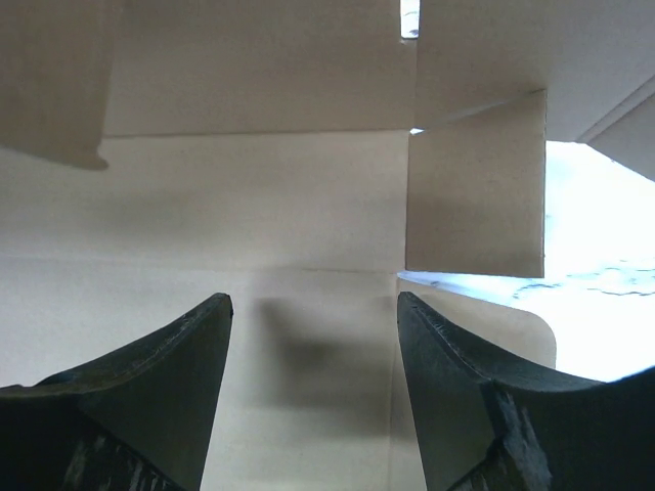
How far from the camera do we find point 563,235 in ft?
0.528

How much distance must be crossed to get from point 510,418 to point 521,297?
117 mm

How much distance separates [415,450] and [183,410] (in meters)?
0.099

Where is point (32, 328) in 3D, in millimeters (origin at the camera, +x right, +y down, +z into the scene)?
(-145, 39, 193)

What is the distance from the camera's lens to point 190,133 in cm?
18.1

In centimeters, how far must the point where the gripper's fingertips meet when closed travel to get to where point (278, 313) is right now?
2.3

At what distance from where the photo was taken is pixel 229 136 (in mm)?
181

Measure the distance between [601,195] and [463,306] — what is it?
71mm

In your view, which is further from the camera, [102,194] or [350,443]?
[102,194]

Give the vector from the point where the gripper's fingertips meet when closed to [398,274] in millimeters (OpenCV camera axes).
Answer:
(33, -9, 10)

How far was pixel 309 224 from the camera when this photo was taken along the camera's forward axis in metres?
0.165

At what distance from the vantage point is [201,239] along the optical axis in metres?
0.175

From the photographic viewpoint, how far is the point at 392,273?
159 millimetres

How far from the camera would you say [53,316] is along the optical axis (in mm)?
191

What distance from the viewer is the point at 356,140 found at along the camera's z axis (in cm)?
17.0

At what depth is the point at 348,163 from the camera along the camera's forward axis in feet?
0.551

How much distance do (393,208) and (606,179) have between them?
3.42 inches

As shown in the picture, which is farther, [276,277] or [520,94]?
[276,277]

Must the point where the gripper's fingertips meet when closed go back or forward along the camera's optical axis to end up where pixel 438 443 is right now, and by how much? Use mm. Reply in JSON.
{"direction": "back", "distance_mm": 54}

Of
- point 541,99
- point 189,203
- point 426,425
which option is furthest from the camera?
point 189,203

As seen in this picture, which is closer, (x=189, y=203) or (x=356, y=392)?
(x=356, y=392)

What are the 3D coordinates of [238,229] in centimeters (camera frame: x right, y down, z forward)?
(-3.9, -0.8, 17.0)

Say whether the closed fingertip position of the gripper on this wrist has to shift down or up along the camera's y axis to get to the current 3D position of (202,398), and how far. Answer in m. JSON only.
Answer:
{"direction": "down", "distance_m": 0.023}

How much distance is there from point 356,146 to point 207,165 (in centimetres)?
6.8

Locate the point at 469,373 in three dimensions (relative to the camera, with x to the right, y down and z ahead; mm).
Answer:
(26, 23, 74)

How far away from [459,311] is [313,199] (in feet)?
0.243

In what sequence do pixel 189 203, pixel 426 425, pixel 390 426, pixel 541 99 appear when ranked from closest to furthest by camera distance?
1. pixel 426 425
2. pixel 541 99
3. pixel 390 426
4. pixel 189 203
